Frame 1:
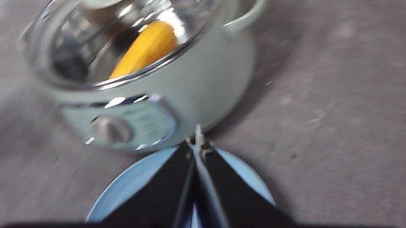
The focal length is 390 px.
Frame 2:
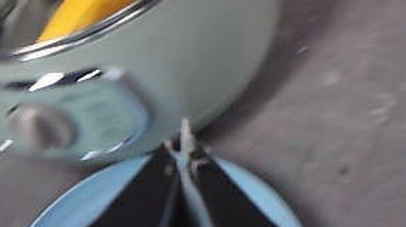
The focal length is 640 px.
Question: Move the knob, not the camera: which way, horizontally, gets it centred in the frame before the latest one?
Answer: Right.

